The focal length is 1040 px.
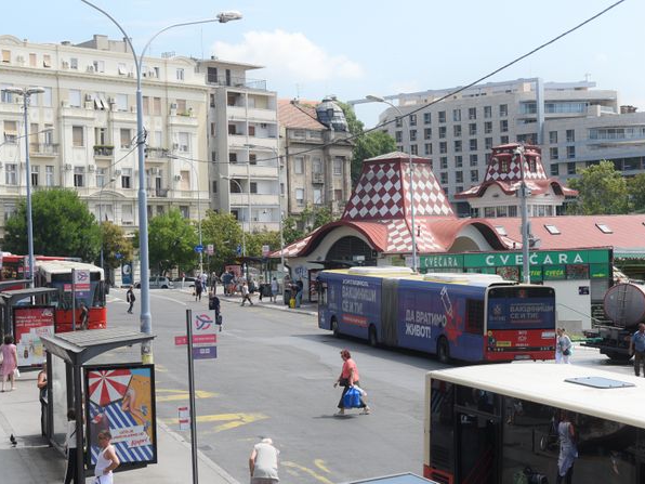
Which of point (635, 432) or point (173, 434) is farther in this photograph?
point (173, 434)

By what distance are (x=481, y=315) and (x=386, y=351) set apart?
269 inches

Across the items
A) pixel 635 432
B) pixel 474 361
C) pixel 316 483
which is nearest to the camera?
pixel 635 432

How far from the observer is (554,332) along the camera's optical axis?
96.8 ft

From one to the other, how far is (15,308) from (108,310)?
97.4ft

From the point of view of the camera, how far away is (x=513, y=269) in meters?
44.7

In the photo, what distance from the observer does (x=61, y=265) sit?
142 ft

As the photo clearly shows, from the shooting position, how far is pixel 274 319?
5016 cm

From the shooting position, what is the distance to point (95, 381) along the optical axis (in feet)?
53.9

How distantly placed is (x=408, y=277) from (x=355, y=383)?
12.7 m

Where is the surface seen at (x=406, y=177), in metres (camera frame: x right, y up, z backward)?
(4.96, 3.84, -61.25)

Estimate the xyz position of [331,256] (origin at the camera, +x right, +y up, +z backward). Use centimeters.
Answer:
(53, -81, -6000)

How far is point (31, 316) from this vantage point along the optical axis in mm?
28234

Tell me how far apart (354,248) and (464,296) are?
28376mm

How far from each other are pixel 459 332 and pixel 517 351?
199 cm

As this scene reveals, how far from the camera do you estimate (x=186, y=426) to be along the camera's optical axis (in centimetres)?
1487

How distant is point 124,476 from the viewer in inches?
667

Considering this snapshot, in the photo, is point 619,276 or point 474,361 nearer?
point 474,361

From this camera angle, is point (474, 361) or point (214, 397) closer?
point (214, 397)

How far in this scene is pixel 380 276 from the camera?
36750 mm

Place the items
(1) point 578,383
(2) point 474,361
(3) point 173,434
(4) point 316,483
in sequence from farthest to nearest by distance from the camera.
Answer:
(2) point 474,361, (3) point 173,434, (4) point 316,483, (1) point 578,383

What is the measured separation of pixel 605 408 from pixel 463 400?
9.23 feet

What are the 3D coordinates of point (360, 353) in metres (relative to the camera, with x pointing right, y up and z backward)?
(1.29, -3.75, -34.91)
